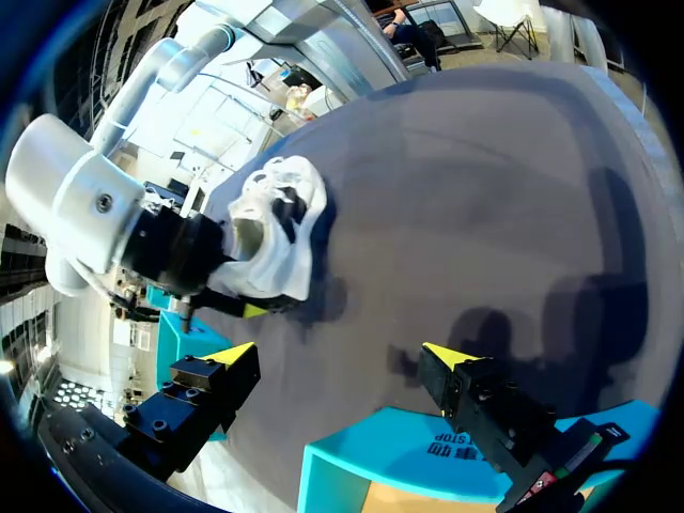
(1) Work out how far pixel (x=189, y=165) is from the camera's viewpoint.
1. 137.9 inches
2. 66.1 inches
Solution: 1
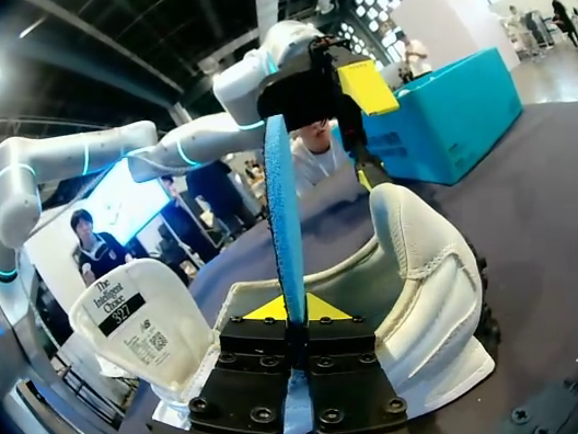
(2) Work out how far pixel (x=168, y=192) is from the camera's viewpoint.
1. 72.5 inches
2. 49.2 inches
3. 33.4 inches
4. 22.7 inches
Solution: 1
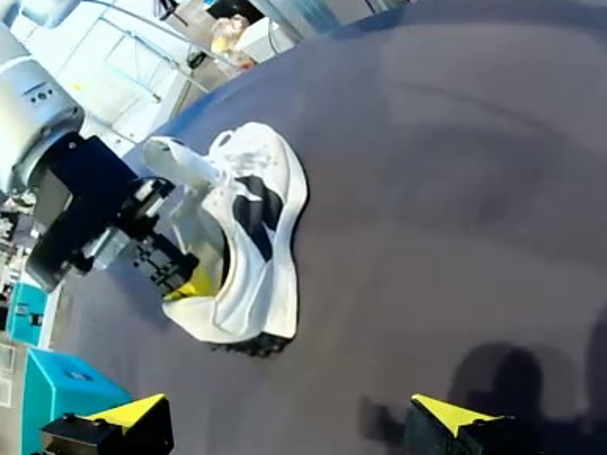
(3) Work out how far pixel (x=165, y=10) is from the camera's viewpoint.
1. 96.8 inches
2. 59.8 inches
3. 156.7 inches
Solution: 1
